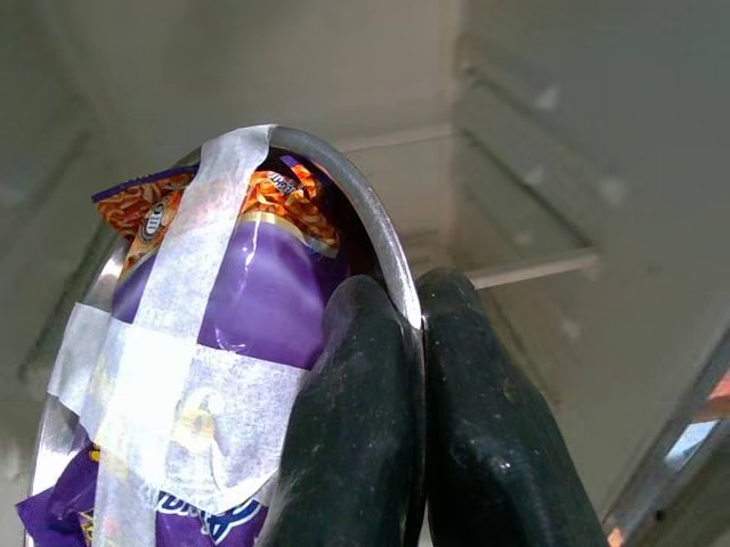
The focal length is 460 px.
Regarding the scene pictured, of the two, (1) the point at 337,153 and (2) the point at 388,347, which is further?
(1) the point at 337,153

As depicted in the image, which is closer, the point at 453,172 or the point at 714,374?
the point at 714,374

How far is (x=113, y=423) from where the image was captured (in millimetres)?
109

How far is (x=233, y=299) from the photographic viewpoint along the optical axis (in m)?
0.11

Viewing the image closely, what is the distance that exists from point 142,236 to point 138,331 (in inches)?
1.49

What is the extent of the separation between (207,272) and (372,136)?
39.1 cm

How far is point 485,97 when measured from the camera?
42.6 cm

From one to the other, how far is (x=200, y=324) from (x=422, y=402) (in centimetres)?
5.9

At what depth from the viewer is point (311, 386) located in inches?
2.59

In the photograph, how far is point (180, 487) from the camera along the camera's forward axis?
0.343 feet

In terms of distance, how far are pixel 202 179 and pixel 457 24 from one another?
1.238 feet

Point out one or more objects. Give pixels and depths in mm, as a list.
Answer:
- glossy purple plastic packet [268,301]: 111 mm
- bowl [376,244]: 100 mm

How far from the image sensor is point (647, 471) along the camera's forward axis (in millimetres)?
321

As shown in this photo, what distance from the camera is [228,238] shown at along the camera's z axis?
110mm

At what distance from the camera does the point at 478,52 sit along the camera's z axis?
419 millimetres

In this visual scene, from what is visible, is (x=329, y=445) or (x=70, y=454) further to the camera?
(x=70, y=454)

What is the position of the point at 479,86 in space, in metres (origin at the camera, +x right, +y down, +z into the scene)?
(0.111, -0.175, 0.430)

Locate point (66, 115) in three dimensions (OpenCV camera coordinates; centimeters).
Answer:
(-23.2, -12.2, 35.6)
